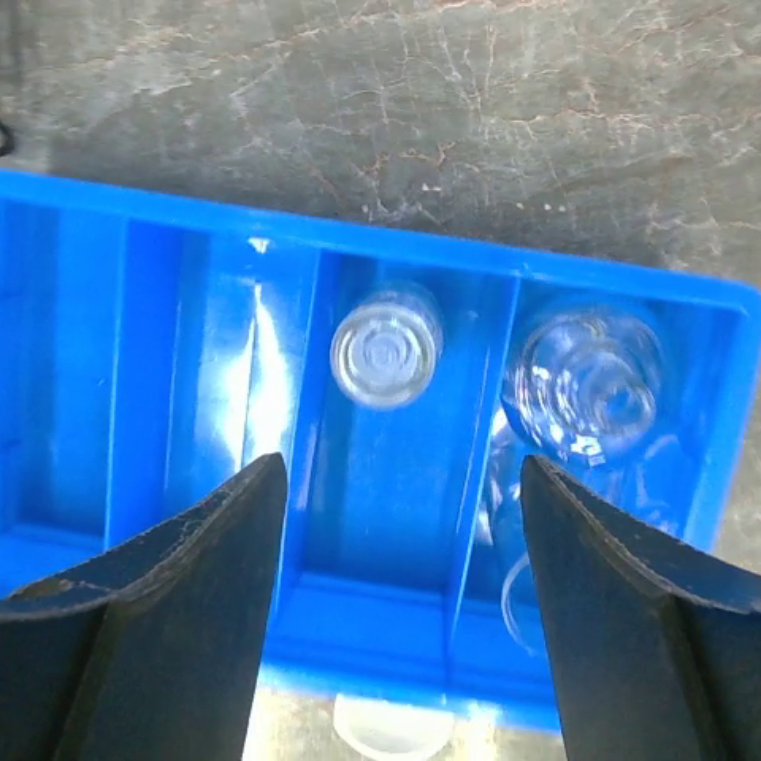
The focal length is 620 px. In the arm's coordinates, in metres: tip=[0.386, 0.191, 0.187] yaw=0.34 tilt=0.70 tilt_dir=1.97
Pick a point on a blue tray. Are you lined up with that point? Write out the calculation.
Blue tray: pixel (116, 344)
Where the gripper would land if it went straight down: (415, 402)
Error right in the picture ≈ -0.130 m
Error up in the picture ≈ 0.017 m
Picture right, in the arm's axes = (cos(yaw), sin(yaw)) = (cos(0.34), sin(0.34)) = (0.943, 0.333)
Picture up, in the arm's axes = (-sin(yaw), cos(yaw)) = (-0.333, 0.943)
Move = error right × picture right + error up × picture up = -0.130 × (0.943, 0.333) + 0.017 × (-0.333, 0.943) = (-0.128, -0.027) m
New position = tip + move = (0.386, 0.191) + (-0.128, -0.027) = (0.258, 0.164) m
Distance to move = √((-0.128)² + (-0.027)²) = 0.131 m
Lined up (within 0.02 m)? 0.131 ≥ 0.02, so no
